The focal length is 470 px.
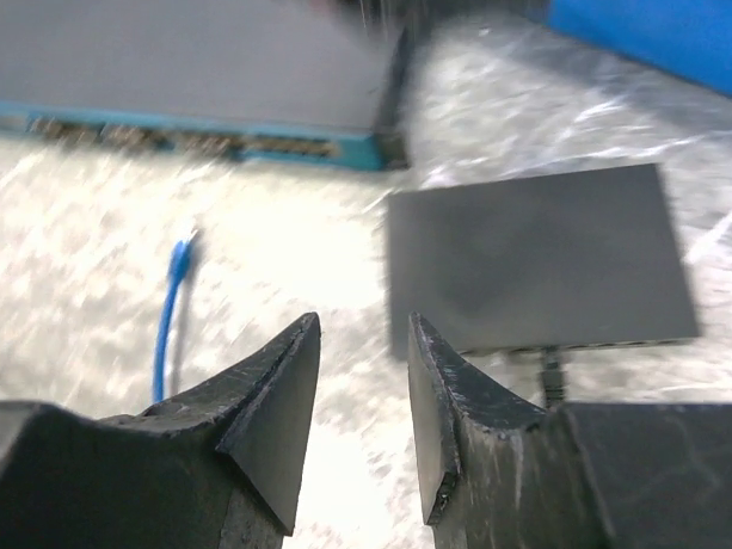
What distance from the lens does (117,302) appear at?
34.3 cm

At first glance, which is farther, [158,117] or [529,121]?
[158,117]

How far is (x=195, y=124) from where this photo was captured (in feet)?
1.068

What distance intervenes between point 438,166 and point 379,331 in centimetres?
11.9

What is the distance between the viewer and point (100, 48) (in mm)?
372

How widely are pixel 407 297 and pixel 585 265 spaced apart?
0.322 feet

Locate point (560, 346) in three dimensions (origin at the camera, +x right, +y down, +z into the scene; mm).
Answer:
(102, 38, 244)

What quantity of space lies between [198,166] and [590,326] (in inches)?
11.73

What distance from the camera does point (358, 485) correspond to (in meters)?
0.266

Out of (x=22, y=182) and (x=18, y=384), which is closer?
(x=18, y=384)

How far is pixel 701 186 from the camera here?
273mm

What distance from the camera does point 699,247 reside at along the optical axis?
262 millimetres

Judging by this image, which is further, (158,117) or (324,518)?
(158,117)

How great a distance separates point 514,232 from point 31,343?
35.0 cm

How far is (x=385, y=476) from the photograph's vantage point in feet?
0.865

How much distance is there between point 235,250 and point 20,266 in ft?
0.615

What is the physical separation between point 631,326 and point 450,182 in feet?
0.463

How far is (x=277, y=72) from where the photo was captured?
32.1cm

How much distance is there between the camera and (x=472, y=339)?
0.253 metres

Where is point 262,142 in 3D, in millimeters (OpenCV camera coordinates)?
(-72, -92, 327)

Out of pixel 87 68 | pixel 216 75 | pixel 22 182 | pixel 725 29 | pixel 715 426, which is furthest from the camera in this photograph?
pixel 22 182

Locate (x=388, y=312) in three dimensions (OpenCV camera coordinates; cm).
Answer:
(1.3, 2.1, 26.9)

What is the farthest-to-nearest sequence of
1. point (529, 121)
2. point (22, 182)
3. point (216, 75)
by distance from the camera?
point (22, 182), point (216, 75), point (529, 121)
